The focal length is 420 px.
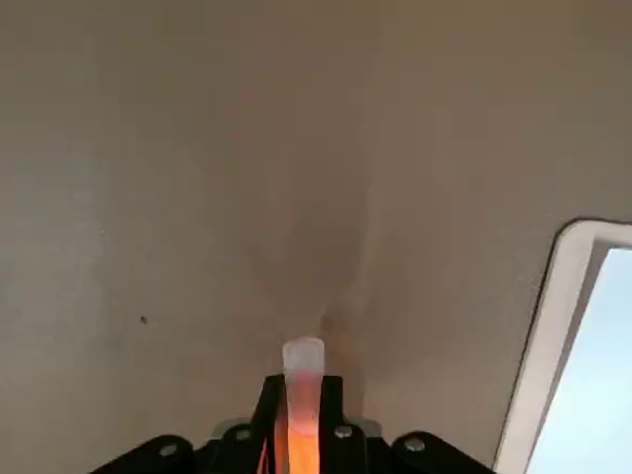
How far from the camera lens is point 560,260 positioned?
5.66 inches

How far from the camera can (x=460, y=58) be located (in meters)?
0.13

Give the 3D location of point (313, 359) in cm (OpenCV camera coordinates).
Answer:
(-0.1, 4.6, 15.9)

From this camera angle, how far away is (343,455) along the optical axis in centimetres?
9.6

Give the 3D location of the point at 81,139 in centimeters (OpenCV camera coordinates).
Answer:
(-8.6, -3.6, 15.7)

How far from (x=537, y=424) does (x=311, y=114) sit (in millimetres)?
146

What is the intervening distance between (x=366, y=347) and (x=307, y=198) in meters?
0.06

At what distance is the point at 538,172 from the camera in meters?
0.14

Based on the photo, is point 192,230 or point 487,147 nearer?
point 487,147

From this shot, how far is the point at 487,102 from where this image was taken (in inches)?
5.32

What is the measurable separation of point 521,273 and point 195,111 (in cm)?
12.8

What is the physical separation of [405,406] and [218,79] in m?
0.14

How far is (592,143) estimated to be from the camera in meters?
0.13

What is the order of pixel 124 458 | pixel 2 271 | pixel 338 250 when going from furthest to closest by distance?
1. pixel 2 271
2. pixel 338 250
3. pixel 124 458

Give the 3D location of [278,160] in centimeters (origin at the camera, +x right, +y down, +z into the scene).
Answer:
(-1.3, -2.7, 14.9)

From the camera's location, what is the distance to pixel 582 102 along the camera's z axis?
0.13 m

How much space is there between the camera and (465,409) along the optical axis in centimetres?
16.3

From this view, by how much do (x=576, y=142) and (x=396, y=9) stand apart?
0.07m

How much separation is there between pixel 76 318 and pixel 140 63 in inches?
4.15

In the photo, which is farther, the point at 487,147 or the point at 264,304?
the point at 264,304

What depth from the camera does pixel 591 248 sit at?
0.464ft

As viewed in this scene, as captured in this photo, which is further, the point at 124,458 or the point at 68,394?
the point at 68,394

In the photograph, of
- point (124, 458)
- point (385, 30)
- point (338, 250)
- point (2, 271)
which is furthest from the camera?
point (2, 271)
